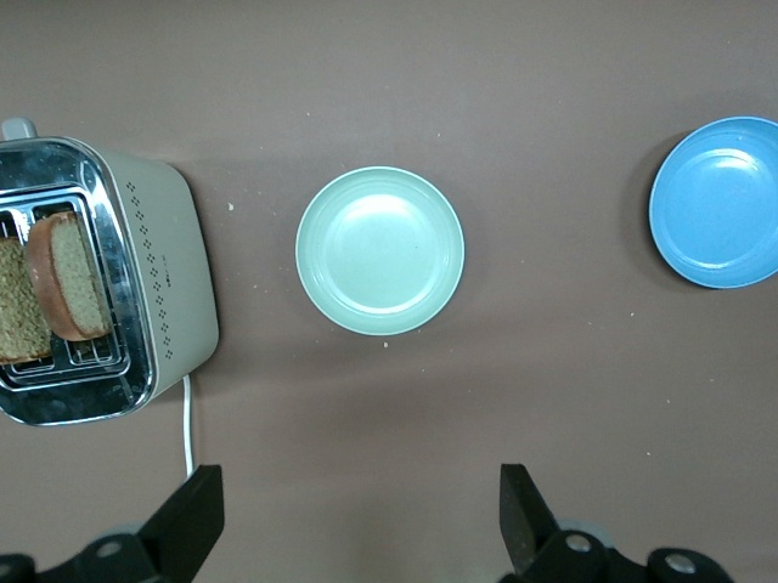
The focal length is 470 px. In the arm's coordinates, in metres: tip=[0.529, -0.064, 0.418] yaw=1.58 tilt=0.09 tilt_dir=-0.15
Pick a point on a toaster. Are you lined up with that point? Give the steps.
Toaster: pixel (164, 267)
Where the gripper would land: (389, 285)
Error right in the picture: about -0.217 m
Error up in the picture: about 0.040 m
Picture right, in the arm's axes = (cos(yaw), sin(yaw)) = (cos(1.58), sin(1.58)) = (-0.009, 1.000)
Picture up, in the arm's axes = (-sin(yaw), cos(yaw)) = (-1.000, -0.009)
Move = error right * picture right + error up * picture up = -0.217 * (-0.009, 1.000) + 0.040 * (-1.000, -0.009) = (-0.038, -0.217) m
New position = tip + move = (0.529, -0.064) + (-0.038, -0.217) = (0.491, -0.281) m
Length of the move = sqrt((-0.038)^2 + (-0.217)^2) = 0.220 m
Lined up (within 0.02 m)? 0.220 >= 0.02, so no
